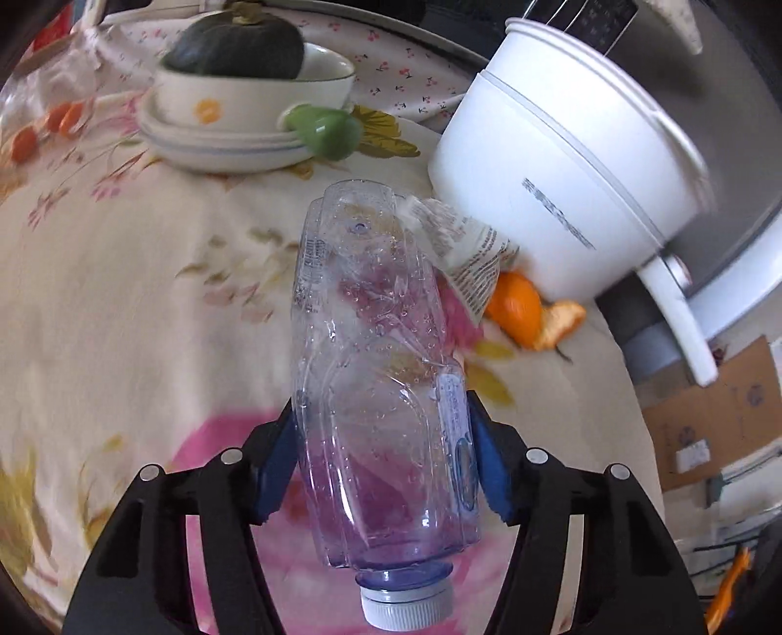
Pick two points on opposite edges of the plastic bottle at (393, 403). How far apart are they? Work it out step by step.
Real span ≈ 5.5 cm
Endpoints: (296, 416), (465, 394)
Span in pixels = √((465 − 296)² + (416 − 394)²) = 170 px
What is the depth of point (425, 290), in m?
0.111
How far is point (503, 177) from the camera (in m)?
0.172
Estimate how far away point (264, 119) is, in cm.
13.4
